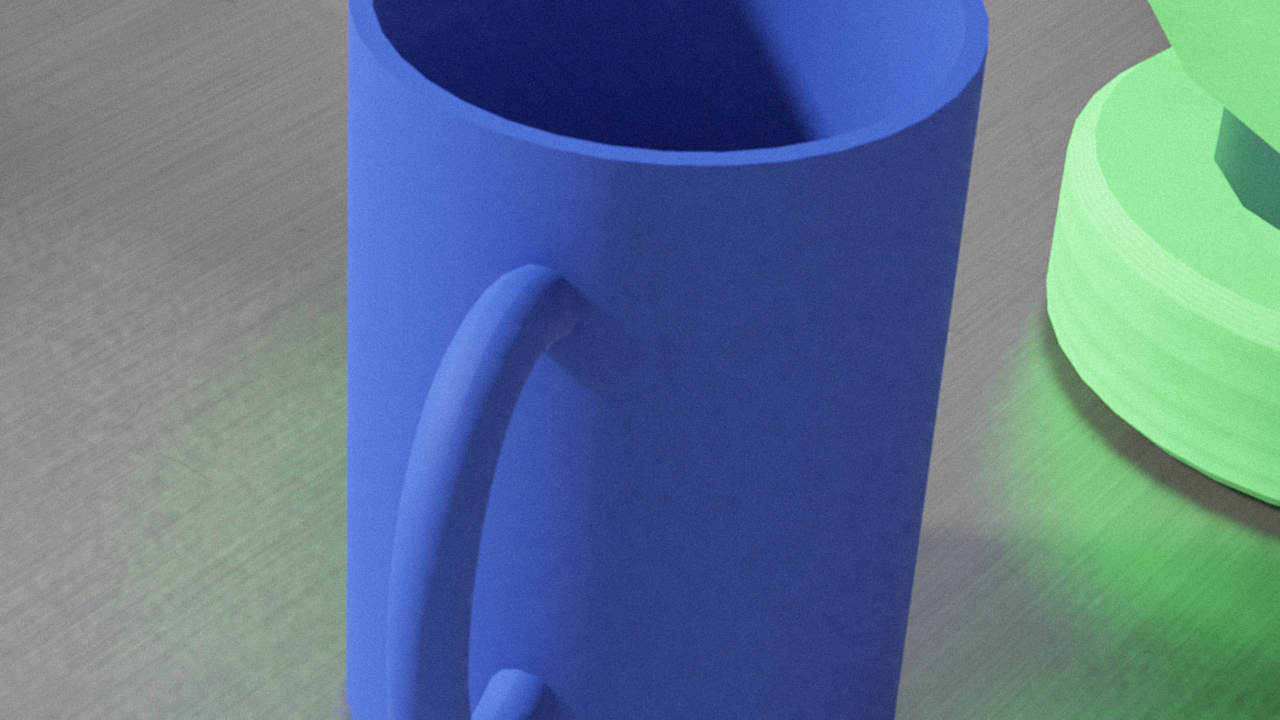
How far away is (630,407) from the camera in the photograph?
0.37m

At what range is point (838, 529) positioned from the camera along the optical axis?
1.283 ft

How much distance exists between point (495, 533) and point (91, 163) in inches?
7.79

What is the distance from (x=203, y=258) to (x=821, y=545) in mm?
179

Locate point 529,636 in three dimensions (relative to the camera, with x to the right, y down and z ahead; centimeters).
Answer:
(-1.4, 3.6, 39.3)

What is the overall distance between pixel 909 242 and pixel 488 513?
0.209 feet

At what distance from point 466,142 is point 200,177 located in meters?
0.21

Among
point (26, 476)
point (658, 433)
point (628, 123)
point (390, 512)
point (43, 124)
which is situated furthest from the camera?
point (43, 124)

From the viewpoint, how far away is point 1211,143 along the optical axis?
0.52 meters

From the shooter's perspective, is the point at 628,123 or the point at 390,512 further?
the point at 628,123

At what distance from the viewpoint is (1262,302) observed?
1.562 feet

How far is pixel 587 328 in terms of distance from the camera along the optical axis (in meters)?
0.36

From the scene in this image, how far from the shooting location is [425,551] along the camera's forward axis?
34.5 centimetres

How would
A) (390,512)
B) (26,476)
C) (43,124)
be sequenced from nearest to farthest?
(390,512) < (26,476) < (43,124)

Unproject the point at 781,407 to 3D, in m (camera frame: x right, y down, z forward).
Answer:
(0.017, 0.006, 0.373)

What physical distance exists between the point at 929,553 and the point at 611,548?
0.11 meters

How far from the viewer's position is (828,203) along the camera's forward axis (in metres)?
0.36

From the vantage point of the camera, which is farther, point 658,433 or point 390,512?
point 390,512

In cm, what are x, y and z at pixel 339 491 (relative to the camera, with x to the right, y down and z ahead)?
(-4.8, 2.1, 48.0)

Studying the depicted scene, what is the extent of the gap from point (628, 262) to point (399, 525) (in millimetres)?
42

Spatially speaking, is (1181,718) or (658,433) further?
(1181,718)

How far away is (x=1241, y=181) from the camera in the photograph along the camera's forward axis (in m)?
0.50

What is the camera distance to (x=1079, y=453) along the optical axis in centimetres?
50.0
